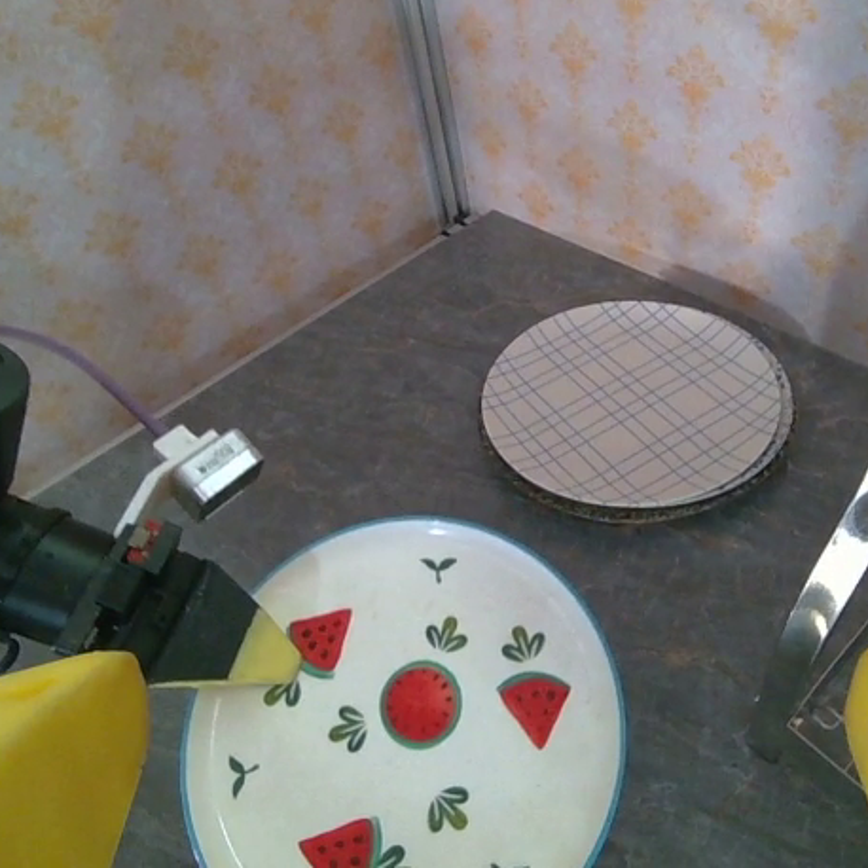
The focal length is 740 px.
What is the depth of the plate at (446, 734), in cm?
35.6
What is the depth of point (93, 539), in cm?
34.3
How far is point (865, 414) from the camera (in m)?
0.632
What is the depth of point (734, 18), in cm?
58.3
